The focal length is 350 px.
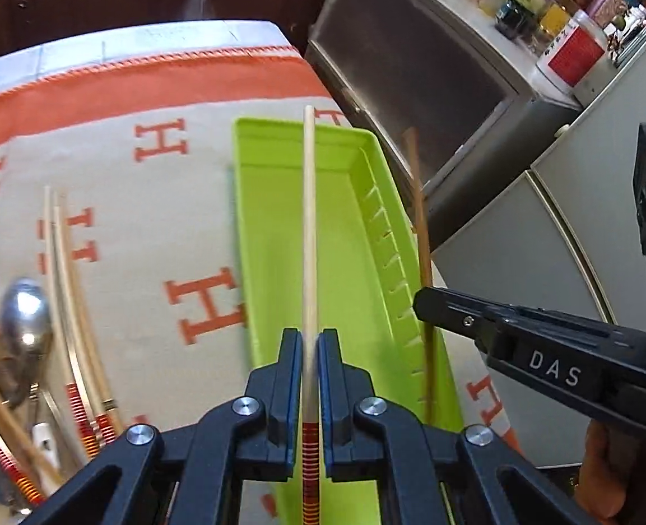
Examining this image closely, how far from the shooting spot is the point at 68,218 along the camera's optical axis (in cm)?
19.7

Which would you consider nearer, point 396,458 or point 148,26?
point 396,458

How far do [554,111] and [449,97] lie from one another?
198mm

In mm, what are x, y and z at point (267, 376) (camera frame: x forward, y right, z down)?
(95, -16, 33)

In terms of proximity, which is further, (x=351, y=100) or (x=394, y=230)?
(x=351, y=100)

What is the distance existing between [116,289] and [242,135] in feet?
0.473

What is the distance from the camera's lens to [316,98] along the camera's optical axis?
342mm

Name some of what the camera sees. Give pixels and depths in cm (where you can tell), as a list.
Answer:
- lime green tray [349,230]: 27.3 cm
- fridge [573,241]: 43.4 cm
- pale chopstick [308,230]
- spoon [27,309]: 16.1 cm
- orange-and-cream H-patterned cloth [125,208]: 21.8 cm

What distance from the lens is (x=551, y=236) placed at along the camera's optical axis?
1.514 ft

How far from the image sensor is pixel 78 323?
171mm

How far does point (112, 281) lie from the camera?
0.638 ft

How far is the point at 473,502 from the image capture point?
54 millimetres

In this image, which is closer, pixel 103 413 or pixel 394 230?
pixel 103 413

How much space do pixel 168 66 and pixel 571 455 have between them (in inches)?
33.87

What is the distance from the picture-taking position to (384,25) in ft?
1.982

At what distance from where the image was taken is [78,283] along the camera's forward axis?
0.601 feet

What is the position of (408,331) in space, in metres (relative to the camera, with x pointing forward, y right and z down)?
(0.232, 0.059, 0.049)

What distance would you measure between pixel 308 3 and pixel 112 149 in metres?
0.815
